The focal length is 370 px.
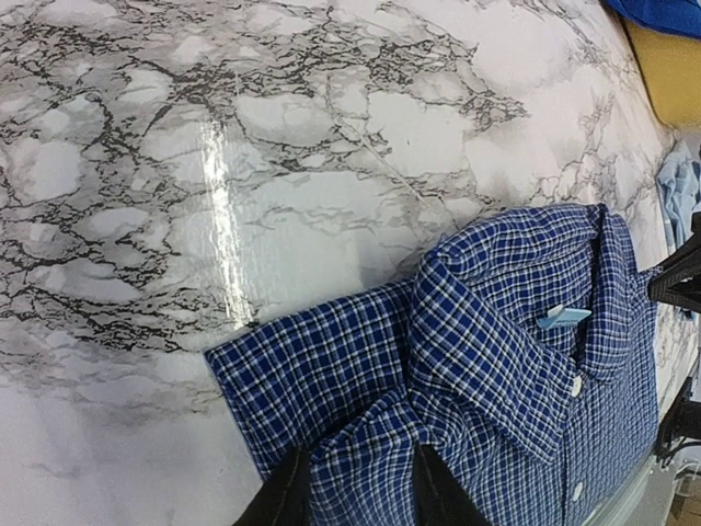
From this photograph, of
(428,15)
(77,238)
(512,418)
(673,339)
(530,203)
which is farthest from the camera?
(673,339)

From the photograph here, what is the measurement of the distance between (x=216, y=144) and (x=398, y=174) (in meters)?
0.078

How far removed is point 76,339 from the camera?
0.323 ft

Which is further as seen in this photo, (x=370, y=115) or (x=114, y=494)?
(x=370, y=115)

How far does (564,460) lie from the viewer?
16.8 centimetres

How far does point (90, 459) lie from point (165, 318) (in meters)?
0.063

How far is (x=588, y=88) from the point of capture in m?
0.264

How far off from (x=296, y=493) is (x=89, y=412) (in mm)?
81

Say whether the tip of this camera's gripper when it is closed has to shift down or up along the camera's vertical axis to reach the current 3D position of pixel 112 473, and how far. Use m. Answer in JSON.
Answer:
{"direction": "down", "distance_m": 0.021}

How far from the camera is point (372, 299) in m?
0.135

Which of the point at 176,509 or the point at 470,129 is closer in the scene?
the point at 176,509

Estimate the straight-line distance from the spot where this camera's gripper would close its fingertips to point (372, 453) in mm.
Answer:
25

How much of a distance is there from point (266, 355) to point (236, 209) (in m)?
0.052

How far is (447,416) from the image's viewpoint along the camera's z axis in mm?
133

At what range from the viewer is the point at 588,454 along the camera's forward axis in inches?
6.94

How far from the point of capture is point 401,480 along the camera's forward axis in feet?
0.403

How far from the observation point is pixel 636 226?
299 mm

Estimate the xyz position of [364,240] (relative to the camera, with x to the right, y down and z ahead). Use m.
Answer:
(0.003, -0.012, 0.151)

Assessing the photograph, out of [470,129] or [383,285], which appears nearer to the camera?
[383,285]

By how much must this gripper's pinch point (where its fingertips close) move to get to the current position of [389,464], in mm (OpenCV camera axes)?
(10, 15, 26)

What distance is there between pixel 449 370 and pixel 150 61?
0.160m

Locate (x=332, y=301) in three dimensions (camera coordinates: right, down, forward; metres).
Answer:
(-0.009, 0.011, 0.133)

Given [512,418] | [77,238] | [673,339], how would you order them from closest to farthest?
[77,238], [512,418], [673,339]

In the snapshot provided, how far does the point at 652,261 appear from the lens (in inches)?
12.76

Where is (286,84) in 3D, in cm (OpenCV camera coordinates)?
(-2.9, -7.5, 13.5)

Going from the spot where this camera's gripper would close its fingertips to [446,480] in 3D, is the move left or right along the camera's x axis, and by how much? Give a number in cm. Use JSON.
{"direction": "right", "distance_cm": 1.9}

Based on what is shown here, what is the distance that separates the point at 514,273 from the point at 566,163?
5.30 inches
